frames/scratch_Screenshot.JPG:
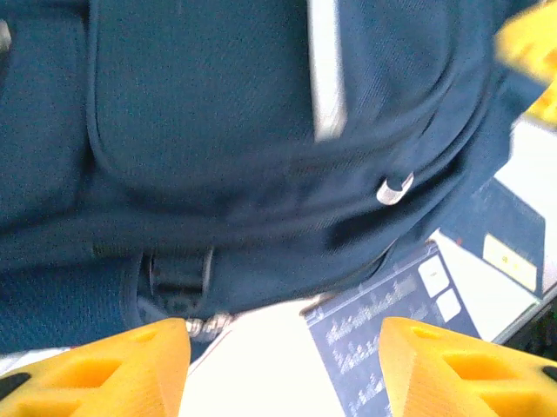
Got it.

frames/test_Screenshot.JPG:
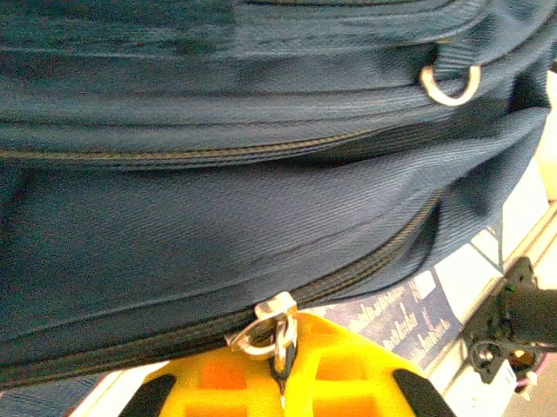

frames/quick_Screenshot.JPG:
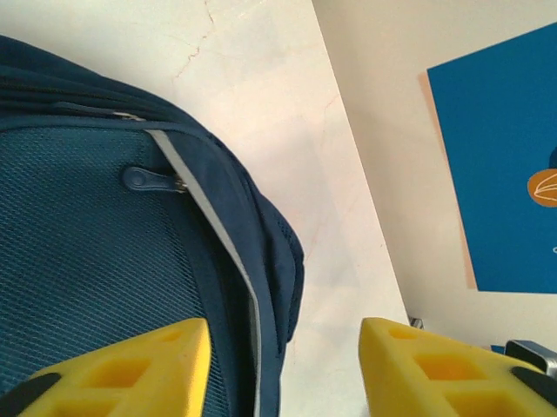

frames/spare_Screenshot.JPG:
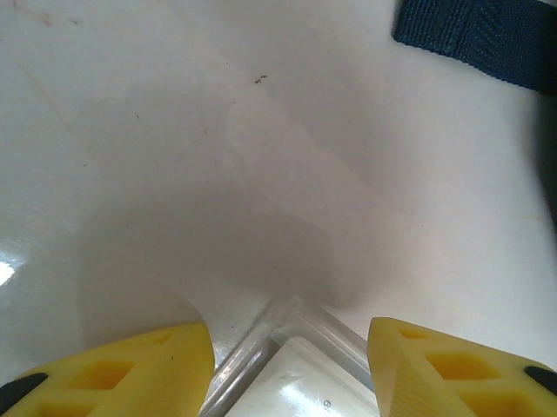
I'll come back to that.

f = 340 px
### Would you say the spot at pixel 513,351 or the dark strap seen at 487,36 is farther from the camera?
When the spot at pixel 513,351 and the dark strap seen at 487,36 are compared by camera distance, the farther is the spot at pixel 513,351.

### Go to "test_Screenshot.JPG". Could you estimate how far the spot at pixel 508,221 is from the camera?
Looking through the camera, the spot at pixel 508,221 is about 18.4 inches away.

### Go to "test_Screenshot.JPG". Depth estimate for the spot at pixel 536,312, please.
Along the camera's viewing axis, the spot at pixel 536,312 is 14.8 inches out.

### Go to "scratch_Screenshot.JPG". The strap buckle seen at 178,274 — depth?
The strap buckle seen at 178,274 sits 5.3 inches from the camera.

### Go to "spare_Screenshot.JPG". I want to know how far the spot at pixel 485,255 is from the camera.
Along the camera's viewing axis, the spot at pixel 485,255 is 4.4 inches out.

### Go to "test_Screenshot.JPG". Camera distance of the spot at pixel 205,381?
The image puts the spot at pixel 205,381 at a depth of 2.5 inches.

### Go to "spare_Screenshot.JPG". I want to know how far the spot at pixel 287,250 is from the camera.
Measured from the camera, the spot at pixel 287,250 is 3.6 inches away.

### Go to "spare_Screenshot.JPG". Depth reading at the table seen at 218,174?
From where the picture was taken, the table seen at 218,174 is about 3.2 inches away.

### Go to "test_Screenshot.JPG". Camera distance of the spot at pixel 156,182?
In camera coordinates, the spot at pixel 156,182 has a depth of 2.7 inches.

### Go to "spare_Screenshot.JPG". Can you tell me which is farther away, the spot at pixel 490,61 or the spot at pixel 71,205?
Of the two, the spot at pixel 490,61 and the spot at pixel 71,205, the farther is the spot at pixel 490,61.

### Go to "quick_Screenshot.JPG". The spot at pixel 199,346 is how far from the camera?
The z-distance from the camera to the spot at pixel 199,346 is 3.3 inches.

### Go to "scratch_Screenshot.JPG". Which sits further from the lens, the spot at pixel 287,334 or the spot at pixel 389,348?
Between the spot at pixel 389,348 and the spot at pixel 287,334, the more distant from the lens is the spot at pixel 287,334.

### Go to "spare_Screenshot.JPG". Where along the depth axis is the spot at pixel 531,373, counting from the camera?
Looking through the camera, the spot at pixel 531,373 is about 2.4 inches away.

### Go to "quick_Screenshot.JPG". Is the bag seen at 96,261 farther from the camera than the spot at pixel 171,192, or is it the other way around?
Checking the bag seen at 96,261 against the spot at pixel 171,192, the farther from the camera turns out to be the spot at pixel 171,192.

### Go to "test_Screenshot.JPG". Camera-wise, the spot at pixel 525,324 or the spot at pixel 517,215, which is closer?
Of the two, the spot at pixel 525,324 and the spot at pixel 517,215, the one nearest the camera is the spot at pixel 525,324.

